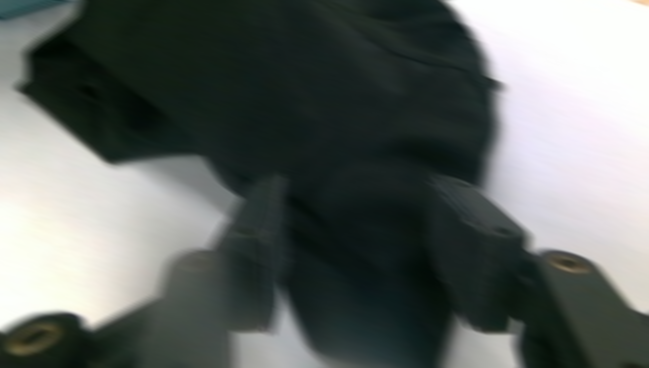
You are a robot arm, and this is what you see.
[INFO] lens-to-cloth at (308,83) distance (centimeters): 18.7
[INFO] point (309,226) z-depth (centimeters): 13.6
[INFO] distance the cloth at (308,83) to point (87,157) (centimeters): 12.1
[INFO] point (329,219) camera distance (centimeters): 13.6
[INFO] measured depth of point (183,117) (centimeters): 17.7
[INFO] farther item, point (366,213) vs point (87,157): point (87,157)
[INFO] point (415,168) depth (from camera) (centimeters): 16.4
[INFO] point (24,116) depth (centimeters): 19.9
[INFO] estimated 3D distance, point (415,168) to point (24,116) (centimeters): 21.8
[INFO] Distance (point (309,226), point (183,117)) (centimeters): 9.1
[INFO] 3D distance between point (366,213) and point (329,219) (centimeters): 1.5
